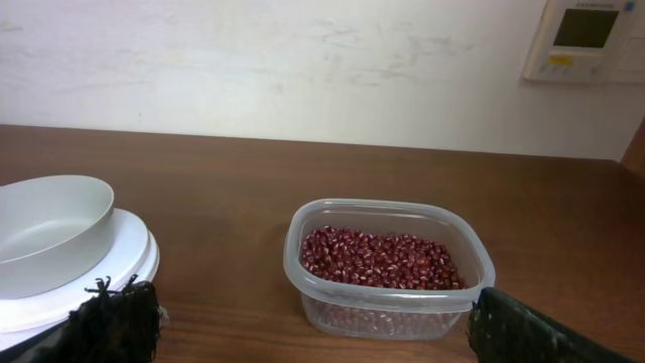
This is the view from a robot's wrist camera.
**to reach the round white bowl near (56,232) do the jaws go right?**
no

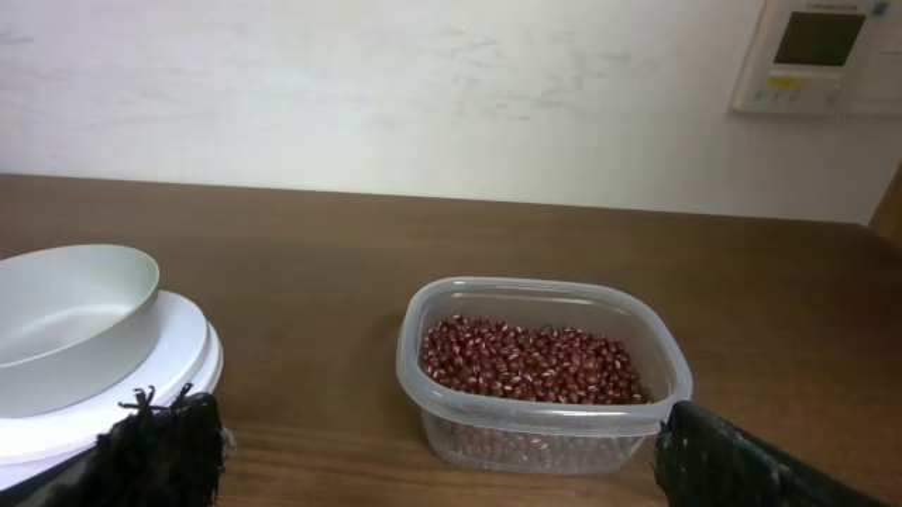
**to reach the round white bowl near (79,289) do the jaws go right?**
no

